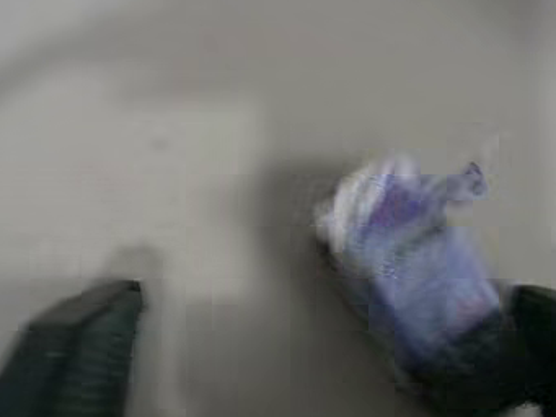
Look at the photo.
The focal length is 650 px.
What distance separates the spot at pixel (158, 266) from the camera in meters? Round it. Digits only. 0.11
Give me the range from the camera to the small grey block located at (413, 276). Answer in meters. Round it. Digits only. 0.09
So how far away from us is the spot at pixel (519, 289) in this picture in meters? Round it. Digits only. 0.10
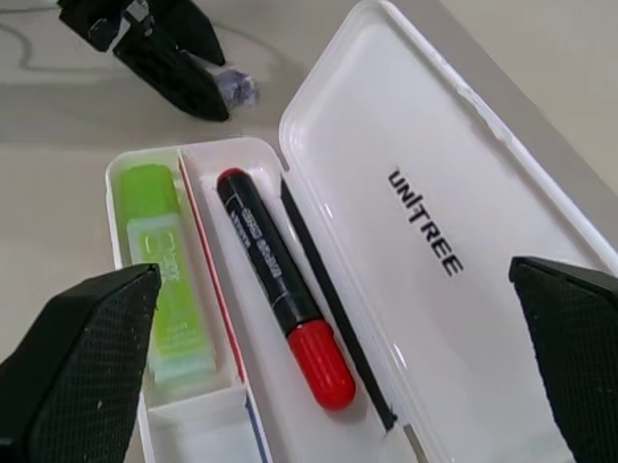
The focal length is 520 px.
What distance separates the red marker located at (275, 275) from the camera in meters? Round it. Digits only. 0.22
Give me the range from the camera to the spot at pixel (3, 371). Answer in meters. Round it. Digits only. 0.06
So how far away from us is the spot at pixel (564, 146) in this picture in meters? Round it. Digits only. 0.33
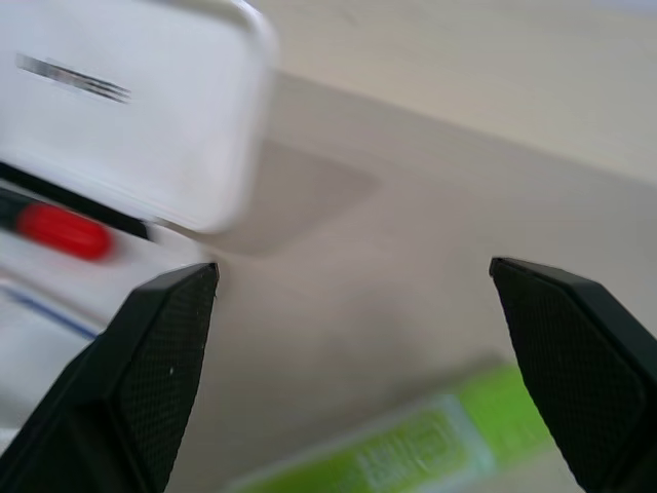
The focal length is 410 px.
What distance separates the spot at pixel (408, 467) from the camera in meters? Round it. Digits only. 0.12
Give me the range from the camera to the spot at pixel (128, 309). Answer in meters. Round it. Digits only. 0.07
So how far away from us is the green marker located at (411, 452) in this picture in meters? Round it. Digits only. 0.13
